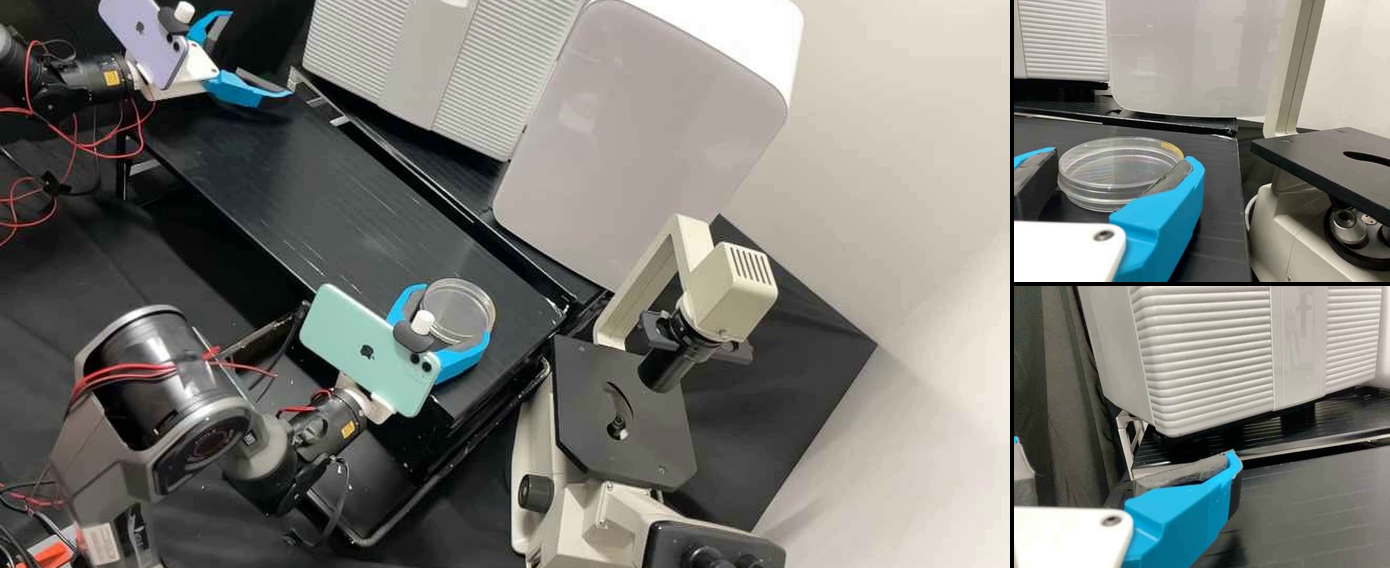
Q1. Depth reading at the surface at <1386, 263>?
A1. 8 in

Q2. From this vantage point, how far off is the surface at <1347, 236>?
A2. 8 in

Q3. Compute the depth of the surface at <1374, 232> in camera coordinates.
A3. 8 in

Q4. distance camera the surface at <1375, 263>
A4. 8 in

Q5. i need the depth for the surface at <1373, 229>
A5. 8 in

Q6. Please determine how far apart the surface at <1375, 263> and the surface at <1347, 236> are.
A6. 1 in

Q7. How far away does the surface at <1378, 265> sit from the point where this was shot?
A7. 8 in

